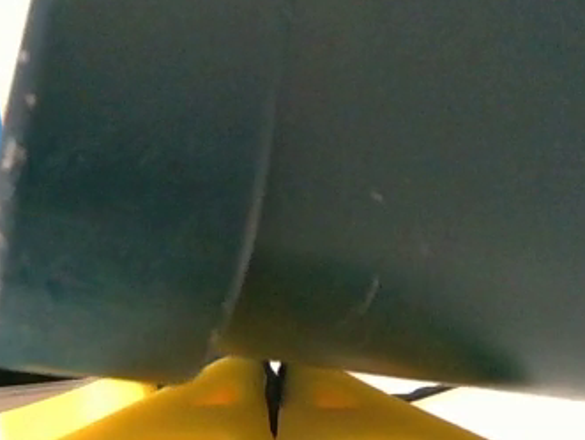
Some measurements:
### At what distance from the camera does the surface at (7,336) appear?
The depth is 2.6 in.

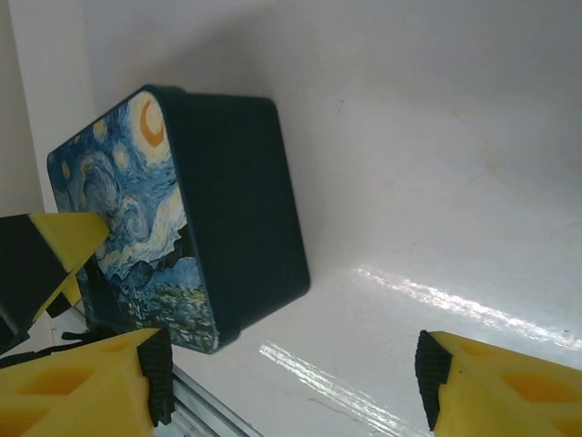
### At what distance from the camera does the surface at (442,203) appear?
The depth is 6.2 in.

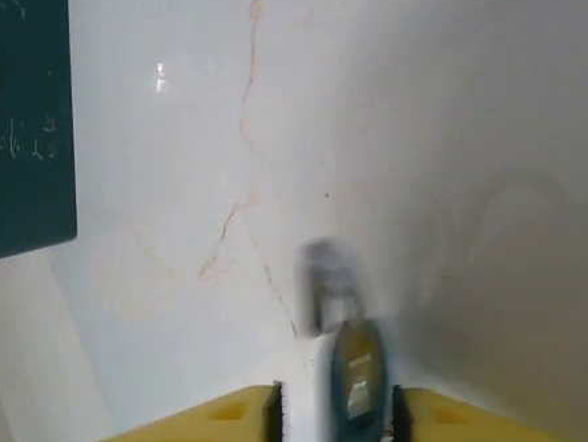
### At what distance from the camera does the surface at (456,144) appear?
The depth is 3.3 in.

